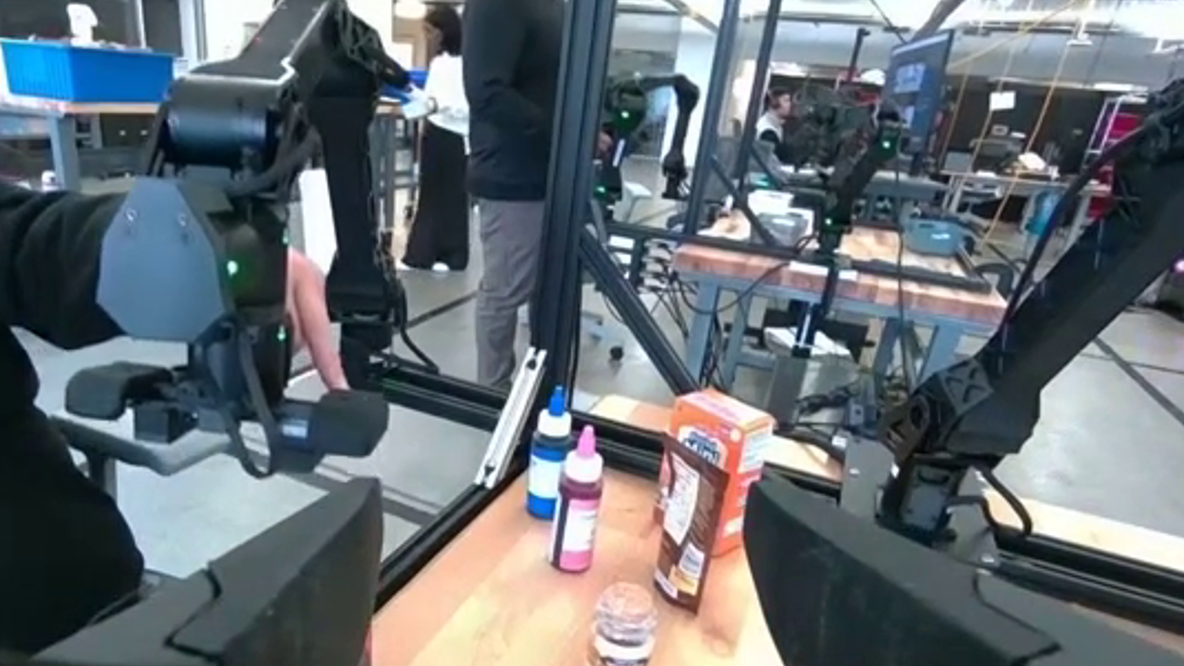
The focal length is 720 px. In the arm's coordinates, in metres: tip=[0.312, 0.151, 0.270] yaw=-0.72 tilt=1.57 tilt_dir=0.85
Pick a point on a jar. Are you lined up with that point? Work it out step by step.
Jar: pixel (627, 618)
Going straight down, the gripper lands: below the picture
Gap right in the picture ≈ 0.082 m
Gap up in the picture ≈ 0.271 m
Picture right, in the arm's axes = (cos(yaw), sin(yaw)) = (cos(-0.72), sin(-0.72)) = (0.752, -0.659)
Picture up, in the arm's axes = (-sin(yaw), cos(yaw)) = (0.659, 0.752)
Move = gap right · picture right + gap up · picture up = 0.082 · (0.752, -0.659) + 0.271 · (0.659, 0.752) = (0.240, 0.150) m
Goal = tip + move = (0.312, 0.151) + (0.240, 0.150) = (0.552, 0.301) m
Distance to move = √(0.240² + 0.150²) = 0.283 m
Lined up (within 0.02 m)? 0.283 ≥ 0.02, so no
